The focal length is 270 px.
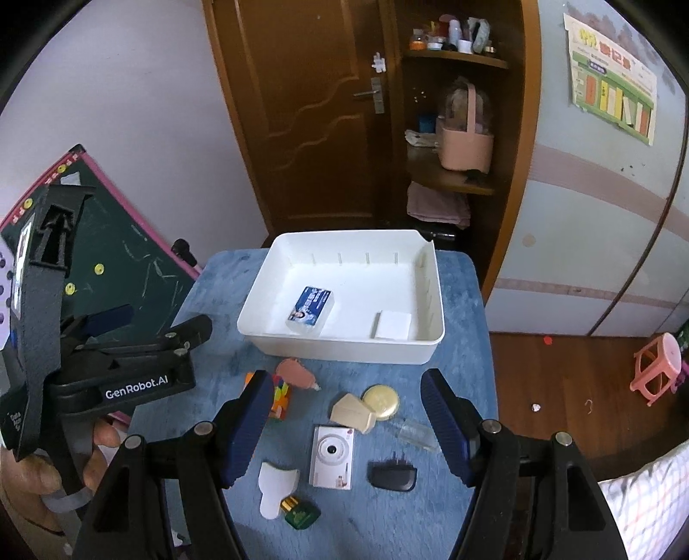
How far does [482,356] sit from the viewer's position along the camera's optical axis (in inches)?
15.42

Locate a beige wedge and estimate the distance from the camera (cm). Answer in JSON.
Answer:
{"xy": [351, 412], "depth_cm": 34.0}

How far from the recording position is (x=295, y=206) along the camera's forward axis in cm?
151.4

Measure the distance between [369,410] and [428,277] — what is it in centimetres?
25.8

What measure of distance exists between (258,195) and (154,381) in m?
1.60

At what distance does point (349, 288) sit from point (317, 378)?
19.1cm

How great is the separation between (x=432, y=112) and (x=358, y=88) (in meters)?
0.35

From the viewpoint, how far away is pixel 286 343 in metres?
0.39

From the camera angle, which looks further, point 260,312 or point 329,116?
point 329,116

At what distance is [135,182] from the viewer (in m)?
0.65

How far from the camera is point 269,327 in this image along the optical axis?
18.80 inches

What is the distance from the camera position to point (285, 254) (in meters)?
0.54

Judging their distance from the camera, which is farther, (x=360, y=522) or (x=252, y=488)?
(x=252, y=488)

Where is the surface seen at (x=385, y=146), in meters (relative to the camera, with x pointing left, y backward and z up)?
(-0.182, -1.136, 0.778)

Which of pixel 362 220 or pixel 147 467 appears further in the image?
pixel 362 220

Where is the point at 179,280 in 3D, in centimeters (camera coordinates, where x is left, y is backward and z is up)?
(50.9, -68.2, 7.1)

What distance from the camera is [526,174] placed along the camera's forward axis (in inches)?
21.02

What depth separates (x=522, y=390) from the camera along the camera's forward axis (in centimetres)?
93.1

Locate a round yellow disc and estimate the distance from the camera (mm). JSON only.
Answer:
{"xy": [381, 401], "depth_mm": 357}
